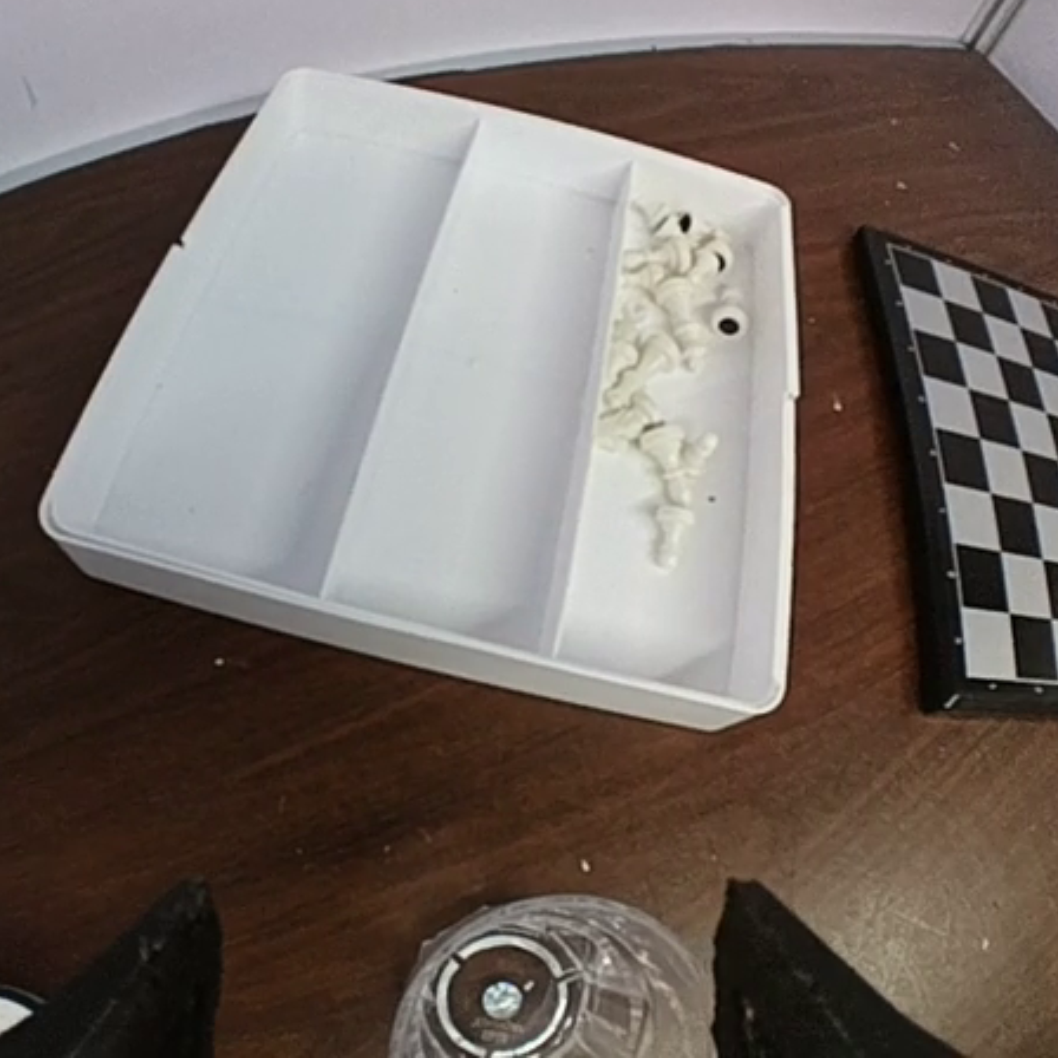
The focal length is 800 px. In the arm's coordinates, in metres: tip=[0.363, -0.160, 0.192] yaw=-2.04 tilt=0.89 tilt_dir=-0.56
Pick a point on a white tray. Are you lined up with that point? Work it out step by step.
White tray: at (334, 442)
Where the gripper would land if lowered vertically: (410, 897)
Error right in the image ≈ -0.036 m
Error up in the image ≈ 0.173 m
Image right, in the arm's axes = (cos(yaw), sin(yaw)) = (cos(-2.04), sin(-2.04)) = (-0.452, -0.892)
Image up, in the arm's axes = (-sin(yaw), cos(yaw)) = (0.892, -0.452)
Move = error right × image right + error up × image up = -0.036 × (-0.452, -0.892) + 0.173 × (0.892, -0.452) = (0.171, -0.046) m
Target = tip + move = (0.363, -0.160) + (0.171, -0.046) = (0.534, -0.206) m
Distance to move = √(0.171² + (-0.046)²) = 0.177 m
Lined up (within 0.02 m)? 0.177 ≥ 0.02, so no
